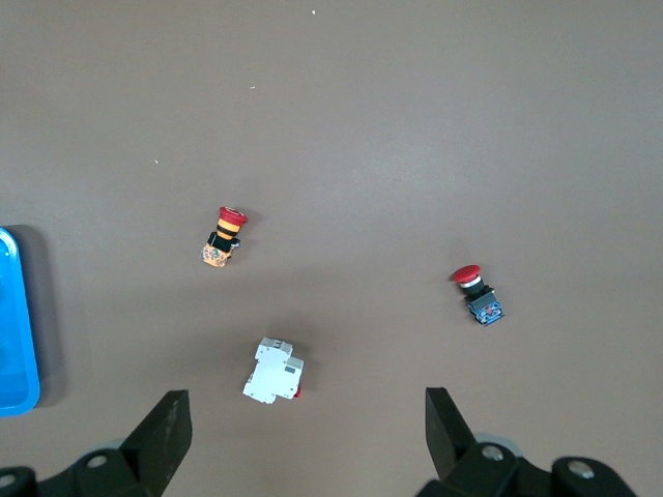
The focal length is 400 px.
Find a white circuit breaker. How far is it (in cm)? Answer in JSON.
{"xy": [272, 371], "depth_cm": 53.5}
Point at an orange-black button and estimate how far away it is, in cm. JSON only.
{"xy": [222, 237], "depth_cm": 52.9}
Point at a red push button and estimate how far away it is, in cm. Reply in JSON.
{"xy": [477, 294], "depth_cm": 53.7}
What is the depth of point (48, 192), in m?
0.55
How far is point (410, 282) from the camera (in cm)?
56.0
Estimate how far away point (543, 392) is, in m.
0.57
